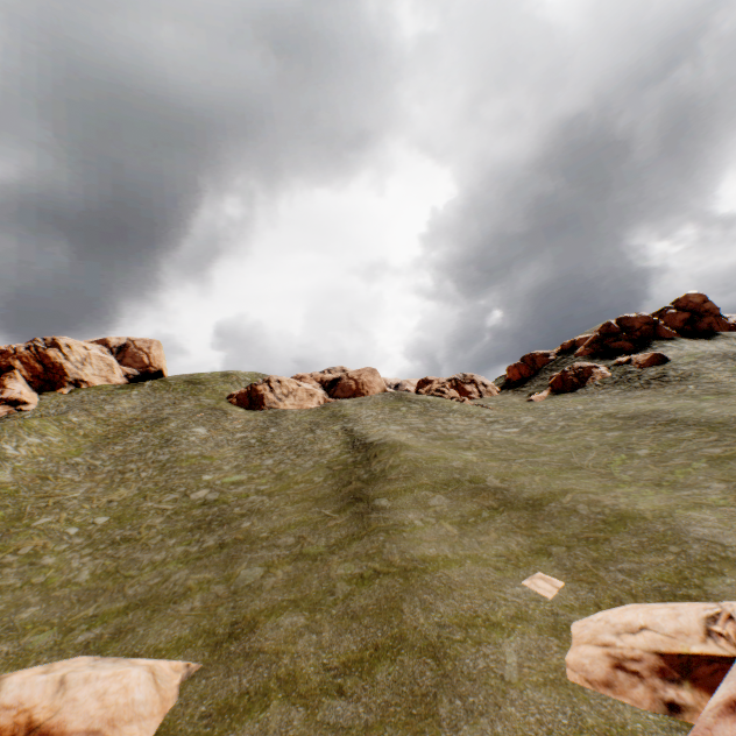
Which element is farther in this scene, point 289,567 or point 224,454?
point 224,454

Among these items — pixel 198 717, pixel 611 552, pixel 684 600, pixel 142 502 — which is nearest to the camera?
pixel 198 717

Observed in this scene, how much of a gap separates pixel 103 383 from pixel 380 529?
70762 millimetres

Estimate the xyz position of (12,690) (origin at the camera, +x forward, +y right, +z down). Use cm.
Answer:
(809, -772, 701)

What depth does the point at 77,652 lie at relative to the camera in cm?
1229

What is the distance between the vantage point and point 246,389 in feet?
197

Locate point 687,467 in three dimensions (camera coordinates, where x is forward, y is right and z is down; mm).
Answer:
(17386, 14951, 4699)

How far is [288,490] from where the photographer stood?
2367 centimetres

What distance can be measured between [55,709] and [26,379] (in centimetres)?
7271

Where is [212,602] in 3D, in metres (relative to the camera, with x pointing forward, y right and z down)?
(13.41, -5.60, 8.48)

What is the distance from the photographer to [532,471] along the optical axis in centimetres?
2015

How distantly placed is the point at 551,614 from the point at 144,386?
71906 mm

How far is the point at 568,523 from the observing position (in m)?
14.1

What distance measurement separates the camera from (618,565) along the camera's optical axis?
11301 millimetres

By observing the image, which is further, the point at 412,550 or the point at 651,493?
the point at 651,493

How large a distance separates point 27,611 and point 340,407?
35975 millimetres

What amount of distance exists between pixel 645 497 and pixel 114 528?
90.1 feet

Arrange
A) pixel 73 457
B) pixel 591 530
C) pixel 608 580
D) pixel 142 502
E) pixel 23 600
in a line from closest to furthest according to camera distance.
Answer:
pixel 608 580, pixel 591 530, pixel 23 600, pixel 142 502, pixel 73 457

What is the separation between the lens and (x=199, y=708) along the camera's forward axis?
8.96 metres

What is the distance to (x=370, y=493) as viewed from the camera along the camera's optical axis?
19.5 metres

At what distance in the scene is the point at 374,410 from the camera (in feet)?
143

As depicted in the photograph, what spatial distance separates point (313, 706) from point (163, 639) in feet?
21.7

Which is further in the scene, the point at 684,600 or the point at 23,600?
the point at 23,600
